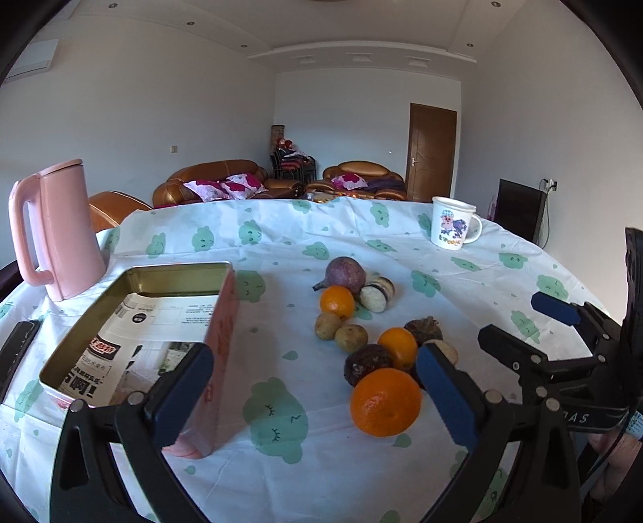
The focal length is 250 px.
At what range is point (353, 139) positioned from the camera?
153.81 inches

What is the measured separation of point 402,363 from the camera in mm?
177

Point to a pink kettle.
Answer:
(59, 231)

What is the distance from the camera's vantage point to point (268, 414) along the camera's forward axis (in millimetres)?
152

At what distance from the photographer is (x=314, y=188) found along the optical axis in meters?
3.52

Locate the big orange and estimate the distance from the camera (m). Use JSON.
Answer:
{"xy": [386, 402], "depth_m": 0.124}

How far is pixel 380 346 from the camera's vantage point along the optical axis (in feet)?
0.56

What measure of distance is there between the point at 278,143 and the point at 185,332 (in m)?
4.55

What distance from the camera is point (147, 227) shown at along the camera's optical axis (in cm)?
39.8

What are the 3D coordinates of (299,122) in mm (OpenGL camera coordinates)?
(-288, 2920, -4061)

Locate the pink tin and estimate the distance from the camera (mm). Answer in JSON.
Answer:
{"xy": [218, 345], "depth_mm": 178}

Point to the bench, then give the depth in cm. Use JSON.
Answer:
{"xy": [281, 250], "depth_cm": 41.6}

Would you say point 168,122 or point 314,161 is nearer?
point 168,122

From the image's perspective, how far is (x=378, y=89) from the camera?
132.39 inches

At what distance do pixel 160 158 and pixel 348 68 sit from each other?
11.872 ft

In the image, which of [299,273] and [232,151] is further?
[232,151]

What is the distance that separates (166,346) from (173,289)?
0.317ft

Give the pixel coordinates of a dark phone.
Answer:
(17, 354)

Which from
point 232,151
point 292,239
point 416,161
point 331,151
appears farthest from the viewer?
point 331,151

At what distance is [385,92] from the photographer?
335.6 centimetres

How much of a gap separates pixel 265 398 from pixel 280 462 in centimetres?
5.3

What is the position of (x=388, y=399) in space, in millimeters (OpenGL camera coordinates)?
(43, -71, -125)
